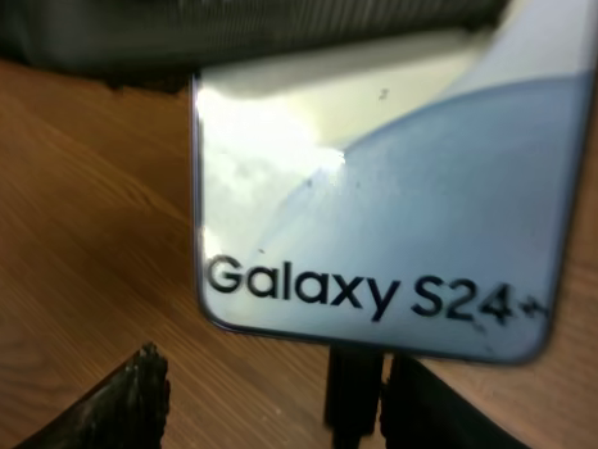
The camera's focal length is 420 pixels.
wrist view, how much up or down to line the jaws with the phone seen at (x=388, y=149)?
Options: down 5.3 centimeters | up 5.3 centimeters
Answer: up 5.3 centimeters
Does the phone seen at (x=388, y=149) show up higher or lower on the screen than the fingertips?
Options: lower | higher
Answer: higher
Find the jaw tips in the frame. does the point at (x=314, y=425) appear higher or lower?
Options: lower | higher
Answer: lower
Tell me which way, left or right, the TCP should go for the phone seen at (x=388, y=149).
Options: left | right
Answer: right
